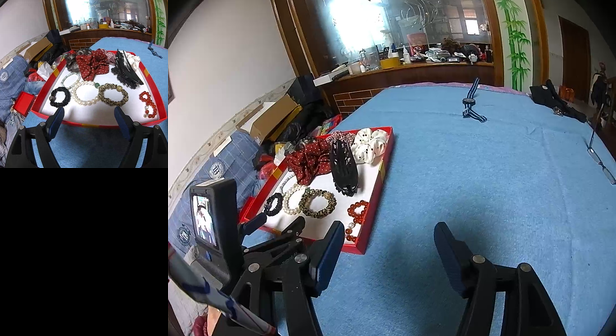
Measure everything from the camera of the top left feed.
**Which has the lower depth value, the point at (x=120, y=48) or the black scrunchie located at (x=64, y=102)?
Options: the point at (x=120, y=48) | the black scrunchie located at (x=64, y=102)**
the black scrunchie located at (x=64, y=102)

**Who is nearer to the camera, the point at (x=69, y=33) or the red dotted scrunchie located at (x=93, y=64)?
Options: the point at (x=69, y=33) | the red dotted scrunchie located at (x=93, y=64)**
the red dotted scrunchie located at (x=93, y=64)

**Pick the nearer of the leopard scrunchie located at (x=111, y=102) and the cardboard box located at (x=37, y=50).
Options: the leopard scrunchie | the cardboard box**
the leopard scrunchie

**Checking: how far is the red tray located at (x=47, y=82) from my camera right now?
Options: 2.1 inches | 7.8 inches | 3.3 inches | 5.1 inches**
7.8 inches

